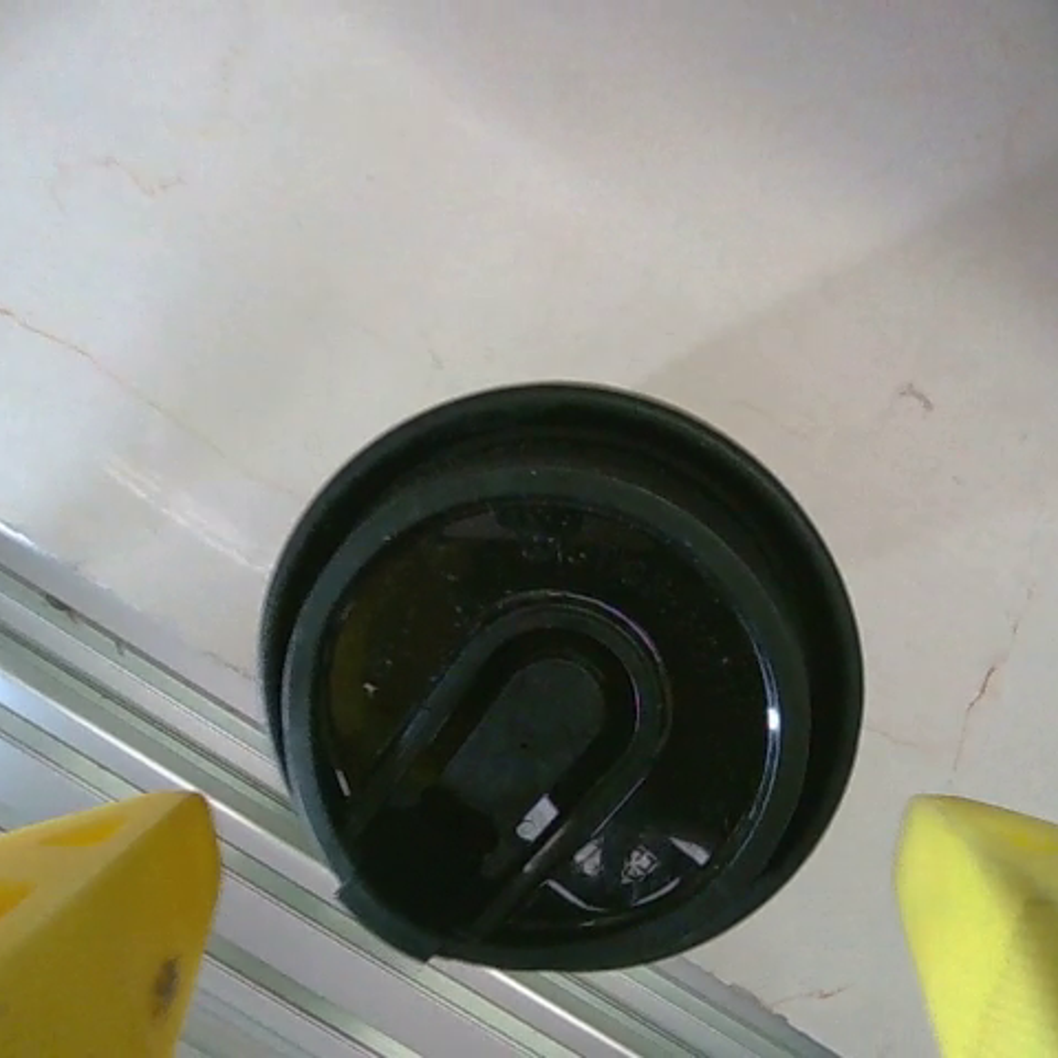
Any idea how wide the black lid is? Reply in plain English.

The true width of the black lid is 0.084m.

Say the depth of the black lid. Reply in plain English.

Looking through the camera, the black lid is about 0.118m away.

